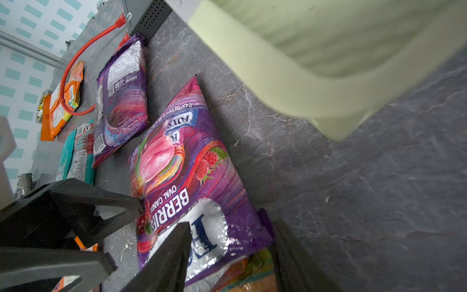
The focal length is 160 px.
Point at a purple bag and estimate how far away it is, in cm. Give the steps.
Position in the image: (185, 180)
Edge pixels: (148, 131), (215, 271)
Span in pixels = √((215 − 148)² + (271 − 131)²) = 155 px
Physical span ≈ 12.9 cm
Depth = focal length × physical span / span in pixels = 160 × 12.9 / 155 = 13.3 cm
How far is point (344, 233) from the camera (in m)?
0.093
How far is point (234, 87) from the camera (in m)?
0.153
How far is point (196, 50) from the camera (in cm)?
19.2
